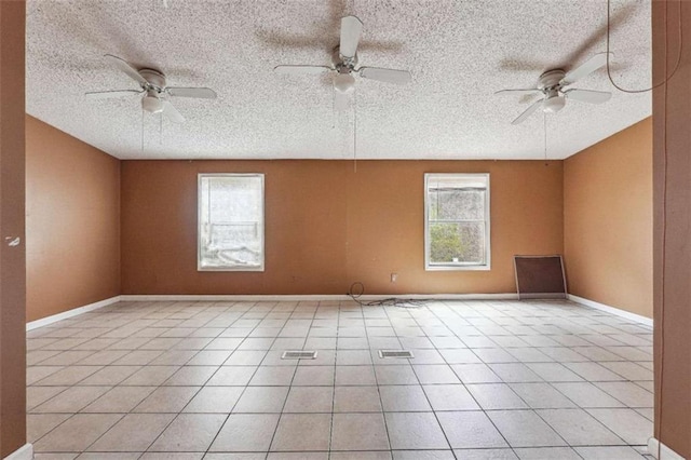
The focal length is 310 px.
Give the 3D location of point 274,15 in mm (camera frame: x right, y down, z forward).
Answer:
(-488, -1479, 2109)

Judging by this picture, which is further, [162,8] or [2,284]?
[162,8]

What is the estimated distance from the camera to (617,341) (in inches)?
131

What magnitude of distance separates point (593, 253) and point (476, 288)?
6.16 feet

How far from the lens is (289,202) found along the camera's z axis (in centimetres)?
564

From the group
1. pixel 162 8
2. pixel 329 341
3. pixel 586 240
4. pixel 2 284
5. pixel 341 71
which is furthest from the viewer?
pixel 586 240

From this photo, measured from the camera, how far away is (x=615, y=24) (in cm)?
217

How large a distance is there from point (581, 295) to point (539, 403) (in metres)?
4.13

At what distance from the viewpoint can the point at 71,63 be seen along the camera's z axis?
2.58m

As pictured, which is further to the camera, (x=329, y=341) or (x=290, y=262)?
(x=290, y=262)

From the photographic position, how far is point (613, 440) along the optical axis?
1746mm

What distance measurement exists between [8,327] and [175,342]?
2015 mm

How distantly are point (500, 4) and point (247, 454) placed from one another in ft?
10.3

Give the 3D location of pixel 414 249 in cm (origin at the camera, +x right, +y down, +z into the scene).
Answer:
(126, 37, 564)

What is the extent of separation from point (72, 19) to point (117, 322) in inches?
142

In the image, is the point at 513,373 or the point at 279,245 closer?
the point at 513,373

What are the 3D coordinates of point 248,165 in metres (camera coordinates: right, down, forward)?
(-1.79, -1.19, 5.66)

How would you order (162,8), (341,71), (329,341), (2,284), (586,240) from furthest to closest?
(586,240) → (329,341) → (341,71) → (162,8) → (2,284)

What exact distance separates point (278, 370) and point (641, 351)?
3.54 meters

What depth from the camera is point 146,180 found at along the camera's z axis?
18.4ft

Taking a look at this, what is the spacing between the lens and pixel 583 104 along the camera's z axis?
3.49 m

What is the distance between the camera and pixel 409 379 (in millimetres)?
2461

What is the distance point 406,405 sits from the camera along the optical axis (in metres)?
2.09
